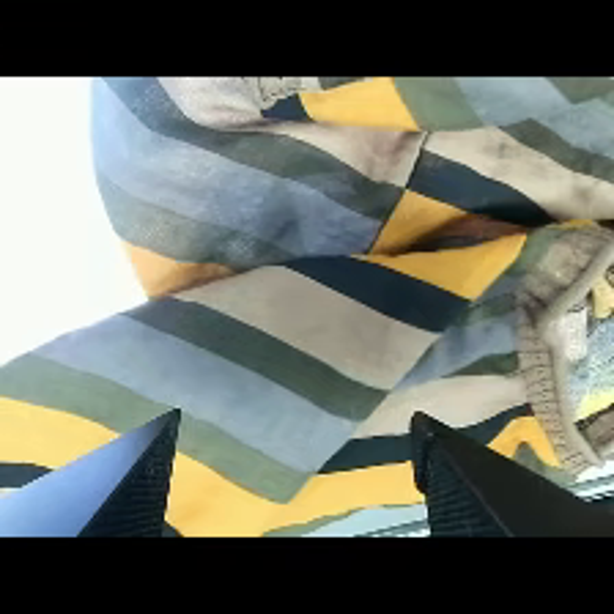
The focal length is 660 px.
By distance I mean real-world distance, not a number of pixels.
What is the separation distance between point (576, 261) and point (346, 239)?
7.3 cm

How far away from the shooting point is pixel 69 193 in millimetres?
214

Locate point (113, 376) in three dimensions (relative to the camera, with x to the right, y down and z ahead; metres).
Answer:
(-0.056, 0.019, 0.212)

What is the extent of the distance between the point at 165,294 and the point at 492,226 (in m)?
0.12

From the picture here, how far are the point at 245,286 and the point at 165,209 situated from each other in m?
0.04

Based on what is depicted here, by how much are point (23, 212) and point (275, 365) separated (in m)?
0.10

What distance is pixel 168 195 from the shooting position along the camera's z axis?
0.695 feet

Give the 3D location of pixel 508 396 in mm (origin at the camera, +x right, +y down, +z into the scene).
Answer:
(86, 30, 257)

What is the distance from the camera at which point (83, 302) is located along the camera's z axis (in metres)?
0.23

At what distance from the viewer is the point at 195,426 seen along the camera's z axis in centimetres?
21.6

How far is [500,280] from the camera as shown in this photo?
0.685ft

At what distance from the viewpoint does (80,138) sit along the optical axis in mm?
207

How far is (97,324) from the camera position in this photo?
220 mm

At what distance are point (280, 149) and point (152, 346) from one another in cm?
7.6

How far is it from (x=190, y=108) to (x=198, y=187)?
24 millimetres

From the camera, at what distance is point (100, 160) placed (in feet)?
0.68

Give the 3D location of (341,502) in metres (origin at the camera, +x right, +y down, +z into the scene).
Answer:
(0.022, 0.074, 0.265)

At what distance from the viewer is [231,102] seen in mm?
206
